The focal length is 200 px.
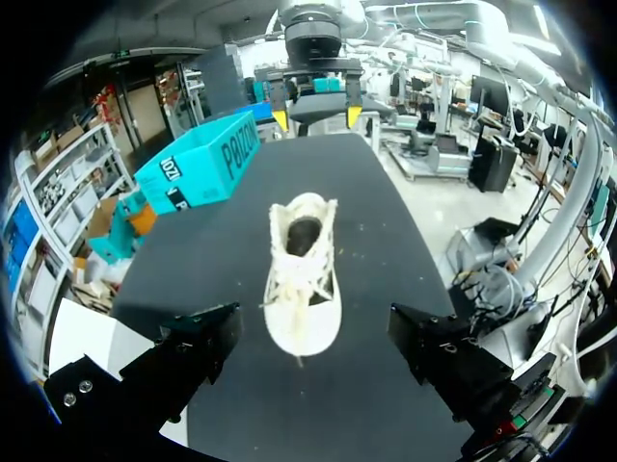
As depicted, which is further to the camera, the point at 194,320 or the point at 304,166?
the point at 304,166

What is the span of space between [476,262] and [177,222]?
1189 millimetres

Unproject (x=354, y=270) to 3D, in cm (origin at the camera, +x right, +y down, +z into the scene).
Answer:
(6.0, 5.2, 30.2)

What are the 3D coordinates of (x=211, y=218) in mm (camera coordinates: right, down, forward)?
(-243, -42, 438)

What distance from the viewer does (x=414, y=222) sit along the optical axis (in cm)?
36.0

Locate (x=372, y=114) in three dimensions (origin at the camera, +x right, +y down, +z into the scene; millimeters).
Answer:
(394, -834, 1164)

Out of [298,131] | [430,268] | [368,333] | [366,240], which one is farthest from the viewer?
[298,131]

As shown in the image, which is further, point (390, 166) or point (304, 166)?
point (390, 166)

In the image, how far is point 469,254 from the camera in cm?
79.3

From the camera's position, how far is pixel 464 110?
1.457m

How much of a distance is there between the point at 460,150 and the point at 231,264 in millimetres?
2208

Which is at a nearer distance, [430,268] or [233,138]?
[430,268]

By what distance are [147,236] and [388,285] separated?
60.3 centimetres

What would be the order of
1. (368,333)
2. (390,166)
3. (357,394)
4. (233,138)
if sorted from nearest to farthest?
1. (357,394)
2. (368,333)
3. (233,138)
4. (390,166)

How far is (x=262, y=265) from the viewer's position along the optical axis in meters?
0.329

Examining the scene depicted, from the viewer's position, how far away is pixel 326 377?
19.9 centimetres

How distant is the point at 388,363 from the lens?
201 millimetres

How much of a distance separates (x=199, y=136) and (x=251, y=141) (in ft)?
0.932

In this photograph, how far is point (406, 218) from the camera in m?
0.370

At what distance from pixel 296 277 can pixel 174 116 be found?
406.2cm

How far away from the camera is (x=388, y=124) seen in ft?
9.008

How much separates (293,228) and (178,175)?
14.60 inches

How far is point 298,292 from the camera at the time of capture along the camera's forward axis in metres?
0.212
